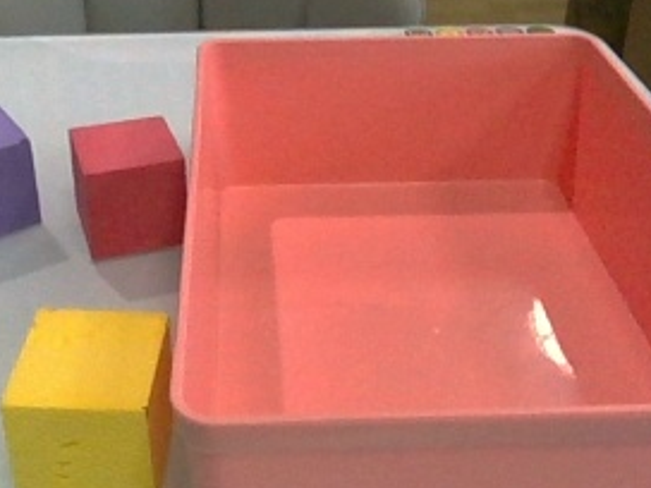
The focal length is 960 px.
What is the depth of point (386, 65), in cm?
60.2
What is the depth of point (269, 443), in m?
0.320
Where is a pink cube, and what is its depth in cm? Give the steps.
Position in the image: (125, 163)
Edges: (121, 123), (140, 251)
Span in pixels = sqrt((140 - 121)^2 + (251 - 123)^2) = 129 px
True span: about 7.8 cm
Distance from the camera = focal length * true span / span in pixels = 960 * 7.8 / 129 = 58.0 cm
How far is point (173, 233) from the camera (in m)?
0.577
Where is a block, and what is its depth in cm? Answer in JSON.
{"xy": [84, 398], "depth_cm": 38.1}
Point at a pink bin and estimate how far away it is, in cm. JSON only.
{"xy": [482, 302], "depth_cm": 53.1}
